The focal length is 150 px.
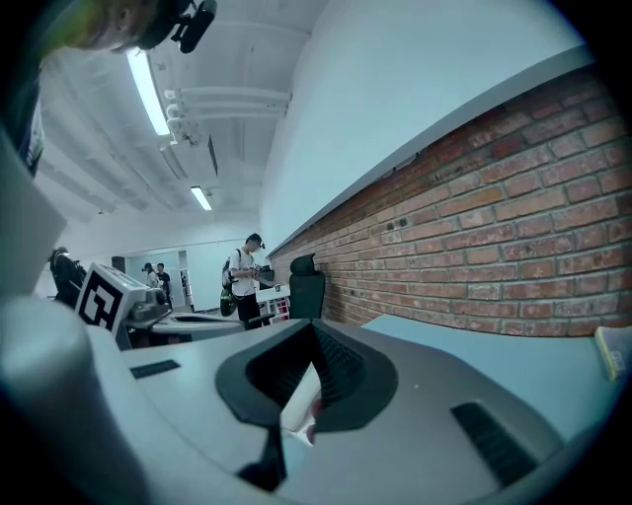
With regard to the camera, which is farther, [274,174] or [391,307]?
[274,174]

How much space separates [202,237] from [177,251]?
1.21 m

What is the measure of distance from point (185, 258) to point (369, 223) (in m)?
5.50

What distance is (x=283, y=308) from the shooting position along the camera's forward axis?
1741 mm

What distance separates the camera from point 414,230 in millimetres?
548

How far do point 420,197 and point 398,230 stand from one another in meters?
0.17

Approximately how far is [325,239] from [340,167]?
62.8cm

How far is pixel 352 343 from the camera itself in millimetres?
69

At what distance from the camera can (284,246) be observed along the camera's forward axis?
252.2 centimetres

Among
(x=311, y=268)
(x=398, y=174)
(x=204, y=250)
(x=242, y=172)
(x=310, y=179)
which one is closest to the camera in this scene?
(x=398, y=174)

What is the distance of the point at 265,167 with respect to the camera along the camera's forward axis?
2819 mm

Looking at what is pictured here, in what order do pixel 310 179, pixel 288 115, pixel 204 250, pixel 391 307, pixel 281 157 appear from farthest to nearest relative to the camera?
pixel 204 250
pixel 281 157
pixel 288 115
pixel 310 179
pixel 391 307

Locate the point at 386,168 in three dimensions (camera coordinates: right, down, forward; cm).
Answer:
(29.3, -33.2, 53.5)

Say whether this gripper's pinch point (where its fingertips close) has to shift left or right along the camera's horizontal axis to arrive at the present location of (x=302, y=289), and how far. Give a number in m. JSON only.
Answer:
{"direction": "left", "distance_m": 0.102}

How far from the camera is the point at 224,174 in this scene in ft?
8.88

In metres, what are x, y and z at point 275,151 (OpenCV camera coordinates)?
(-0.612, -1.486, 1.991)

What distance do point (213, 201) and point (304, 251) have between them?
3.57 meters

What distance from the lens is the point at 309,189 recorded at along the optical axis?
1072 mm

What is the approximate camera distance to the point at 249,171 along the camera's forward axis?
9.282ft

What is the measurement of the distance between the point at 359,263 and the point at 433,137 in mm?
716

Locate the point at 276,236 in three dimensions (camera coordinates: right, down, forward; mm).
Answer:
(-613, -204, 2337)

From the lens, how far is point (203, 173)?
2.01 meters

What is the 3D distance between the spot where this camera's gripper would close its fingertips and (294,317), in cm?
131.6

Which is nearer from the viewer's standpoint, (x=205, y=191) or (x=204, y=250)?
(x=205, y=191)

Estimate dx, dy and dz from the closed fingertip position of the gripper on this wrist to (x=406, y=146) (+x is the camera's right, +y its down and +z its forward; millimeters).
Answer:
(313, -398, 291)

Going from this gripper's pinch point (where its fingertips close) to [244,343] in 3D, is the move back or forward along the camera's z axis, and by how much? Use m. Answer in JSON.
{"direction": "back", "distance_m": 0.041}
